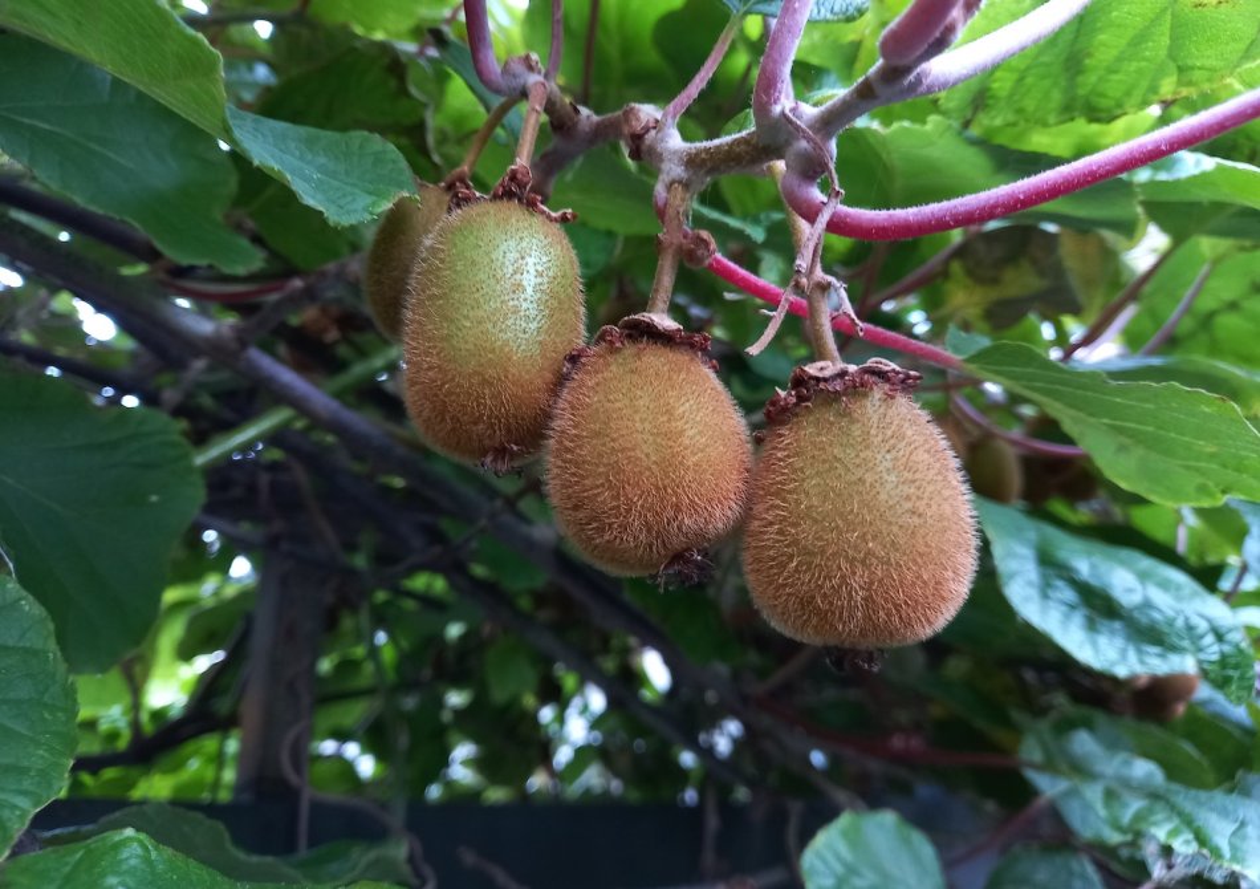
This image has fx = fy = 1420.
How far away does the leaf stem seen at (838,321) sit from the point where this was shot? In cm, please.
approximately 33.0 centimeters

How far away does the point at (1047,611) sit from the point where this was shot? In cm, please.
approximately 40.9 centimeters

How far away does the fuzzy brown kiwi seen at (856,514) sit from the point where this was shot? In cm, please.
approximately 30.3 centimeters

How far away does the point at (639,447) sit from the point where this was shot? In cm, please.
approximately 30.4 centimeters

